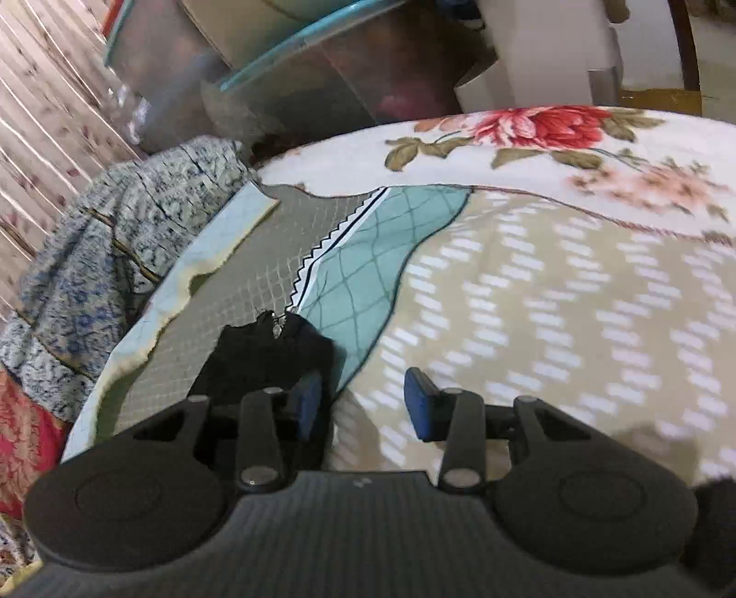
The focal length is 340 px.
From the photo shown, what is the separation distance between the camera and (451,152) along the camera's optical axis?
28.7cm

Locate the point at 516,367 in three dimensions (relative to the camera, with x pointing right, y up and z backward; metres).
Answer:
(0.069, -0.032, -0.139)

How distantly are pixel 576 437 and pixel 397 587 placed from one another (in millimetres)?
57

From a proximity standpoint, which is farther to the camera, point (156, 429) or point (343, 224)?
point (343, 224)

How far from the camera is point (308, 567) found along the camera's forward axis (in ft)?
0.116

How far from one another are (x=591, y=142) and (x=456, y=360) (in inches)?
8.51

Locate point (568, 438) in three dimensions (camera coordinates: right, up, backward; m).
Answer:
(0.050, -0.034, -0.067)

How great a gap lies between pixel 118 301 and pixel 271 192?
27.4cm

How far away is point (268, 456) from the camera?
6.2cm

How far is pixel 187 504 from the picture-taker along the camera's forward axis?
0.044 metres

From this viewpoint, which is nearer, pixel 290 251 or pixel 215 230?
pixel 290 251

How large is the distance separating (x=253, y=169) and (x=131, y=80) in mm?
517

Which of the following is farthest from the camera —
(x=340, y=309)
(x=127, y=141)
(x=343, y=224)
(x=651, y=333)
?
(x=127, y=141)

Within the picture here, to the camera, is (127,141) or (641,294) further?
(127,141)

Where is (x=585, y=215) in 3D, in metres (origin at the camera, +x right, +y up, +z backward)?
(0.141, 0.051, -0.177)

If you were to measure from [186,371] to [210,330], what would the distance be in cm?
4.5

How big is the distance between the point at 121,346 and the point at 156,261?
130mm

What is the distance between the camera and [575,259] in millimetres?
162

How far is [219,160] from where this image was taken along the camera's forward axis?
0.461m

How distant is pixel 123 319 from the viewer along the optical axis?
409mm

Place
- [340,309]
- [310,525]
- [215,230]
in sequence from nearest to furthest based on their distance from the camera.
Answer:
1. [310,525]
2. [340,309]
3. [215,230]

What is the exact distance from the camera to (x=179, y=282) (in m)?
0.376

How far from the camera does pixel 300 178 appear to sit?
1.304ft
